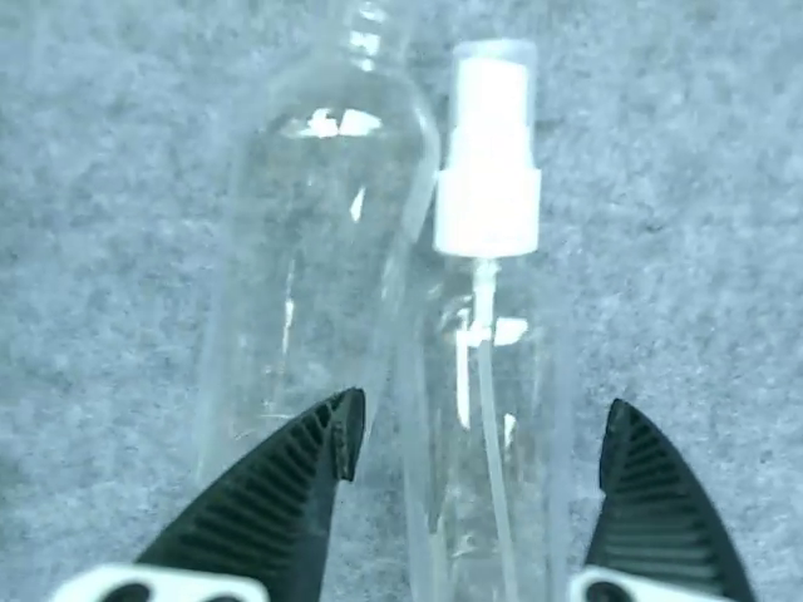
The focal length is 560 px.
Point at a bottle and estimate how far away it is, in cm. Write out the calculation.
Position in the image: (483, 385)
Edges: (405, 320), (562, 320)
Span in the image = 562 - 405 = 157 px
Physical span ≈ 4.2 cm
Depth = focal length × physical span / span in the image = 560 × 4.2 / 157 = 15.0 cm
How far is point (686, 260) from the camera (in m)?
0.149
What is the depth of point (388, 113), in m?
0.135
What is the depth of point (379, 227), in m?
0.143
